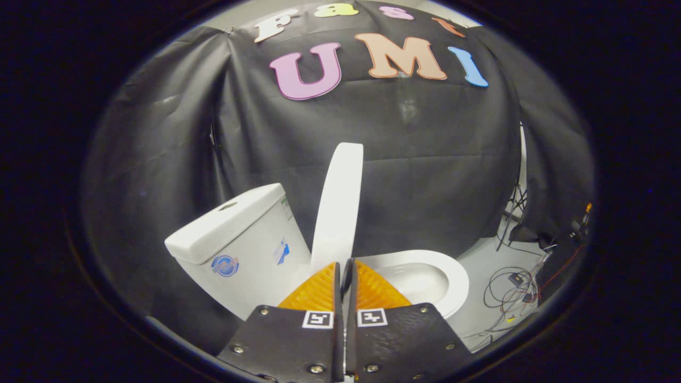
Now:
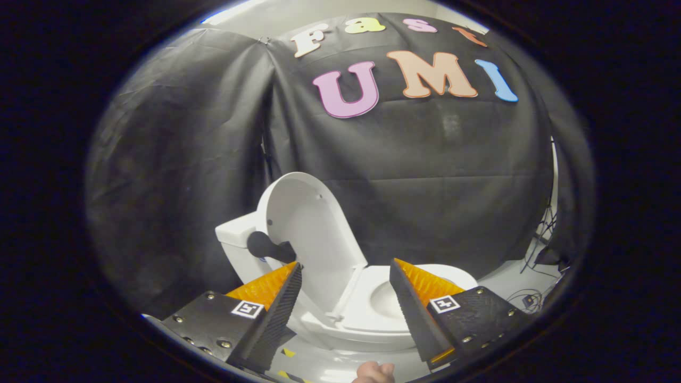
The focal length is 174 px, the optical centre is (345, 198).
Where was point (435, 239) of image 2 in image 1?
[405, 222]
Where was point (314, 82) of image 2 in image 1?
[271, 64]
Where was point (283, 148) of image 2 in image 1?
[234, 136]
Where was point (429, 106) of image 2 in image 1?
[395, 86]
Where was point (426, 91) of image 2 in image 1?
[394, 72]
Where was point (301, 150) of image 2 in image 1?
[254, 137]
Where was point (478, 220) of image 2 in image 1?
[447, 200]
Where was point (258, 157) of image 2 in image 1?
[207, 149]
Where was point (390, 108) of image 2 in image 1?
[353, 88]
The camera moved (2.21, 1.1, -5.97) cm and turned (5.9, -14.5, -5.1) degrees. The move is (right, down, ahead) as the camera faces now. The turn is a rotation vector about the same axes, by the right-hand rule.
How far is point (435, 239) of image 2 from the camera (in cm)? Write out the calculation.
Match in image 1: (405, 222)
Lens distortion: too large to triangulate
Depth by eye: about 69.8 cm
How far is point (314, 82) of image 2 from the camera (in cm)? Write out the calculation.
Match in image 1: (271, 64)
Lens distortion: too large to triangulate
Depth by eye: about 69.0 cm
